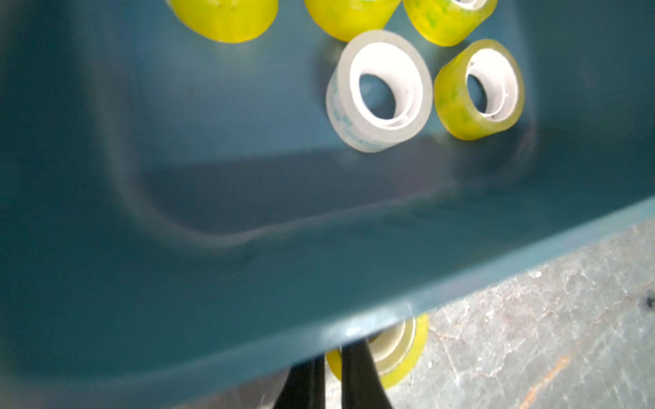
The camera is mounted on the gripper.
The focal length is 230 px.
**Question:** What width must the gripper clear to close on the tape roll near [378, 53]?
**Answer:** 5.1 cm.

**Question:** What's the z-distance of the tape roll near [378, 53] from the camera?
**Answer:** 10.5 cm.

